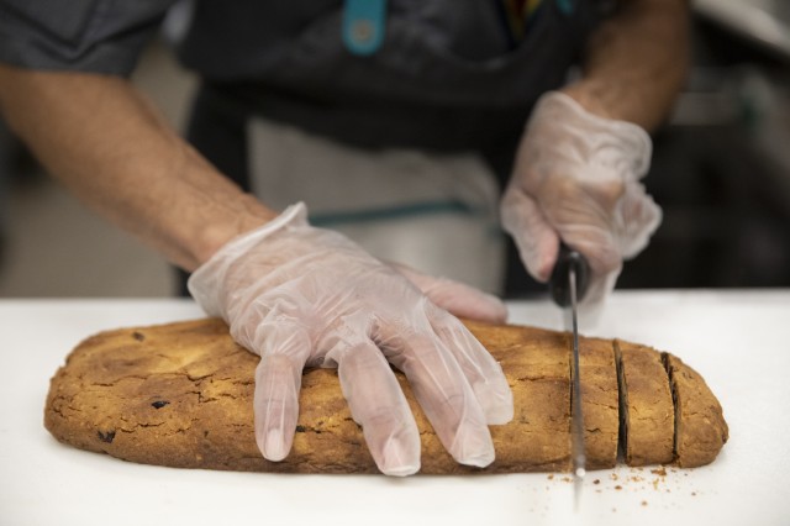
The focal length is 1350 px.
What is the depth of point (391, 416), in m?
0.65
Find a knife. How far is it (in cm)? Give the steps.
Pixel: (569, 298)
Edge pixels: (567, 246), (577, 510)
Apparent size = sqrt((577 - 567)^2 + (510 - 246)^2) = 264 px
Real size: about 15.3 cm
Depth = focal length * real size / apparent size = 1350 * 15.3 / 264 = 78.2 cm
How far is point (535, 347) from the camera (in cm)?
70.9
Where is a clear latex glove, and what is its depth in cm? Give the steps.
Pixel: (354, 337)
Edge pixels: (214, 256), (493, 446)
Apparent size = sqrt((493 - 214)^2 + (446 - 256)^2) = 338 px
Real size: about 17.2 cm
Depth = focal length * real size / apparent size = 1350 * 17.2 / 338 = 68.7 cm
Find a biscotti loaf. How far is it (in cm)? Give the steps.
Pixel: (217, 389)
Edge pixels: (49, 399), (721, 414)
Apparent size = sqrt((721 - 49)^2 + (414 - 399)^2) = 672 px
Real size: about 33.6 cm
Depth = focal length * real size / apparent size = 1350 * 33.6 / 672 = 67.5 cm
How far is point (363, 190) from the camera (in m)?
0.91
